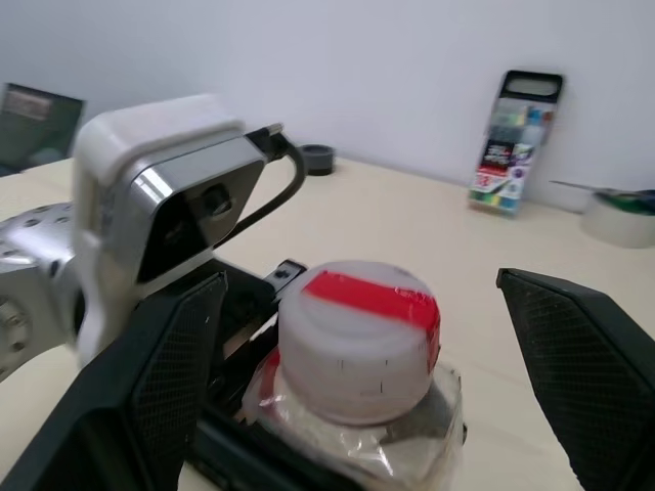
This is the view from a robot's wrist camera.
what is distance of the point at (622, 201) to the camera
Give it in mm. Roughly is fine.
Close to 504 millimeters.
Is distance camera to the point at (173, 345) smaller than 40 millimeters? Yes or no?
No
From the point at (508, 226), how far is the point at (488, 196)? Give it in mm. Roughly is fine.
Straight line: 48 millimeters.
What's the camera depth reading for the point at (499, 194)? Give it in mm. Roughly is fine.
Looks like 540 millimeters.
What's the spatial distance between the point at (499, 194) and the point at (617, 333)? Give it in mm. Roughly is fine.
approx 517 millimeters
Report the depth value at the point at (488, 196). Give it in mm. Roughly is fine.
Its depth is about 547 millimeters.
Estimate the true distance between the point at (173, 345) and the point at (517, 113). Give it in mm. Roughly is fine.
It comes to 587 millimeters.
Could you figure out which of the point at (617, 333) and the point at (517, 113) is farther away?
I'd go with the point at (517, 113).
